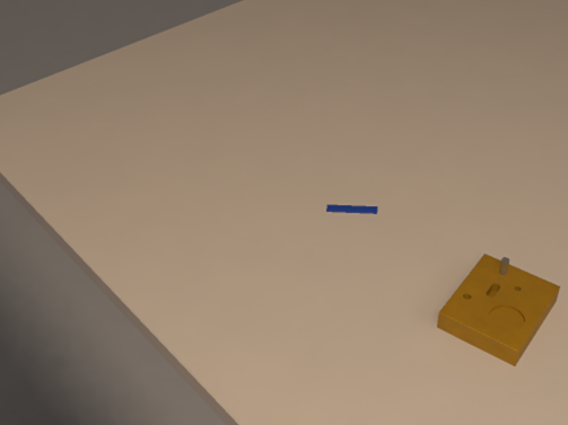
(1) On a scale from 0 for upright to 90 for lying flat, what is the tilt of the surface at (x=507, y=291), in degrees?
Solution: about 90°
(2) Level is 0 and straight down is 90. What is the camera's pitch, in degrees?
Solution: about 41°
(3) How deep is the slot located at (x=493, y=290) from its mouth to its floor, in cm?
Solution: about 1.1 centimeters
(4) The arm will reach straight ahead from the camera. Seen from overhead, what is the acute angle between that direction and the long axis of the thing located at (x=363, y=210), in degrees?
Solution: about 81°
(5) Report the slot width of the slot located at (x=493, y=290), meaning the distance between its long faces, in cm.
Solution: about 0.9 centimeters
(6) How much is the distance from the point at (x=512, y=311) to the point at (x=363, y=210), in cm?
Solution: about 22.2 centimeters
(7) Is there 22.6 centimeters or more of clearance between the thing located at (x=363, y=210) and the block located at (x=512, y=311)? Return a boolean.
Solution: false
